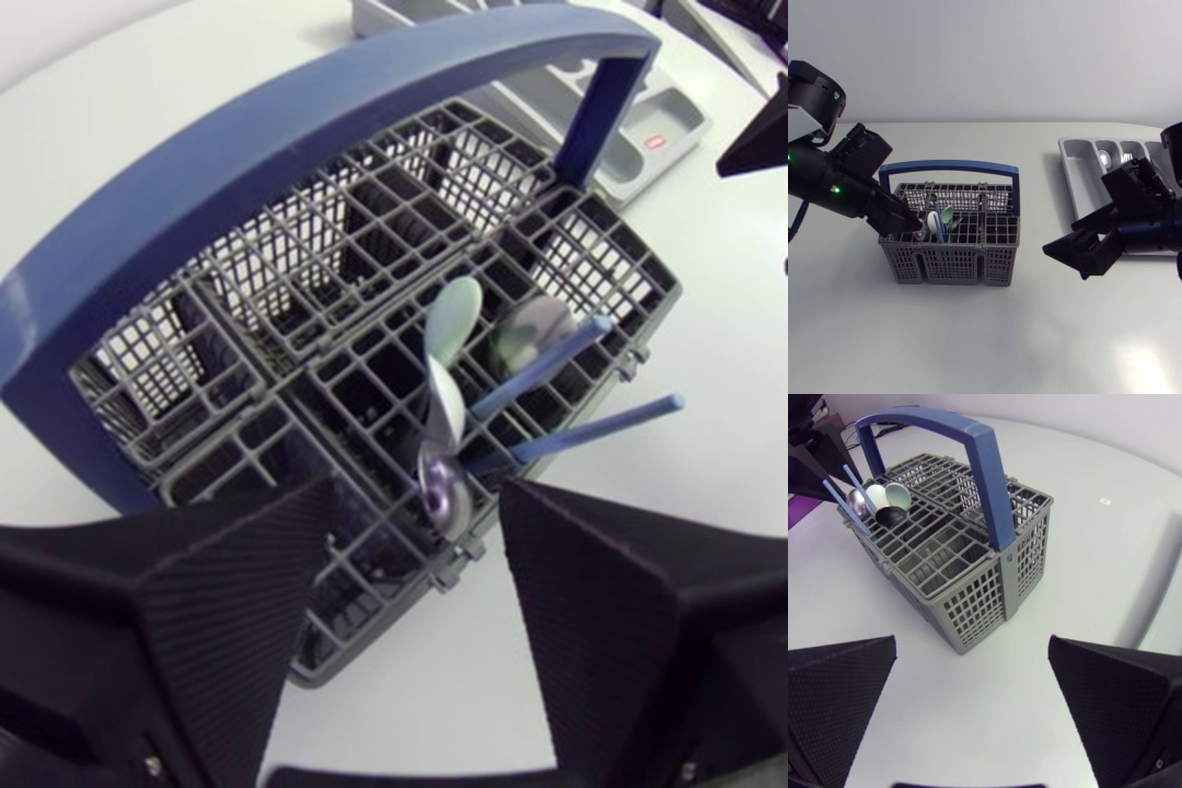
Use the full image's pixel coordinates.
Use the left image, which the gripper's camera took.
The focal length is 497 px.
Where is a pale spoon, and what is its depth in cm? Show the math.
Position in the image: (451, 349)
Endpoints: (429, 355), (473, 279)
Apparent size = √((473 − 429)² + (355 − 279)²) = 88 px
Real size ≈ 2.4 cm
Distance = focal length × real size ÷ apparent size = 497 × 2.4 ÷ 88 = 13.6 cm
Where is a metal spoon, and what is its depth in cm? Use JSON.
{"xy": [533, 331], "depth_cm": 14.8}
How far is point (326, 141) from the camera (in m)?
0.066
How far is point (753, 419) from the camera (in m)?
0.327
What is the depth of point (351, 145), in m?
0.070
